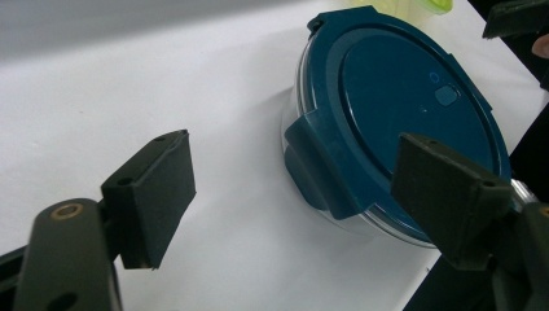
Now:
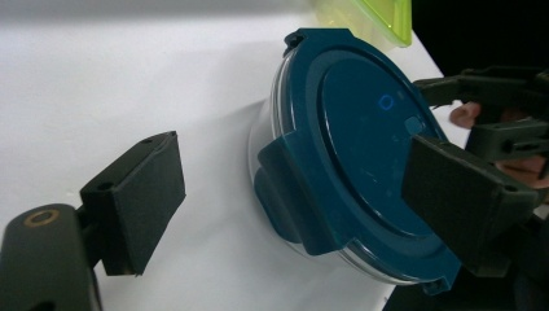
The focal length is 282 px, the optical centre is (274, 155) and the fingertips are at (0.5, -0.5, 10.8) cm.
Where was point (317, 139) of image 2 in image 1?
[339, 115]
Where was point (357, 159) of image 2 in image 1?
[381, 131]
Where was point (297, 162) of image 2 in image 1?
[319, 138]
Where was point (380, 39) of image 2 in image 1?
[416, 9]
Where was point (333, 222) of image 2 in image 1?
[354, 188]
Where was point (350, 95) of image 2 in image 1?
[373, 71]
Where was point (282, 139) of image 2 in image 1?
[304, 118]
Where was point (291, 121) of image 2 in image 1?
[313, 100]
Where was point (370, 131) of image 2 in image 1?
[395, 104]
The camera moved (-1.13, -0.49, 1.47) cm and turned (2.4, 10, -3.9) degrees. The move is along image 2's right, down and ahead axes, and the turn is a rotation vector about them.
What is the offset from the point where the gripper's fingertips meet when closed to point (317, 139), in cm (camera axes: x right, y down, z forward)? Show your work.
Same point in image 1: (339, 115)
Lens distortion: small
Corrected for the turn = (339, 115) rotated by (-2.4, -10, 3.9) degrees = (291, 131)
Parallax in x = 291 - 317 = -26 px
Pixels from centre = 291 - 274 = 17 px
Depth = (focal length * move right - pixels from centre * move ahead) / parallax = (282 * (-1.13) - 17 * 1.47) / (-26) = (-318.66 - 24.99) / (-26) = -343.65 / (-26) = 13.2 cm
Right of the camera = (x - centre x) * depth / focal length = (317 - 274) * 13.2 / 282 = 2.0 cm
Down from the camera = (y - centre y) * depth / focal length = (139 - 155) * 13.2 / 282 = -0.7 cm
Offset = (right, down, depth) - fingertips = (2.0, -0.7, 13.2) - (0.5, -0.5, 10.8) = (1.5, -0.2, 2.4) cm
Between the fingers? no
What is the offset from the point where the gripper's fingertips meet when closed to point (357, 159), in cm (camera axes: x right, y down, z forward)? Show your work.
Same point in image 1: (381, 131)
Lens distortion: small
Corrected for the turn = (381, 131) rotated by (-2.4, -10, 3.9) degrees = (328, 149)
Parallax in x = 328 - 357 = -29 px
Pixels from centre = 328 - 274 = 54 px
Depth = (focal length * move right - pixels from centre * move ahead) / parallax = (282 * (-1.13) - 54 * 1.47) / (-29) = (-318.66 - 79.38) / (-29) = -398.04 / (-29) = 13.7 cm
Right of the camera = (x - centre x) * depth / focal length = (357 - 274) * 13.7 / 282 = 4.0 cm
Down from the camera = (y - centre y) * depth / focal length = (159 - 155) * 13.7 / 282 = 0.2 cm
Offset = (right, down, depth) - fingertips = (4.0, 0.2, 13.7) - (0.5, -0.5, 10.8) = (3.5, 0.7, 2.9) cm
Between the fingers? no
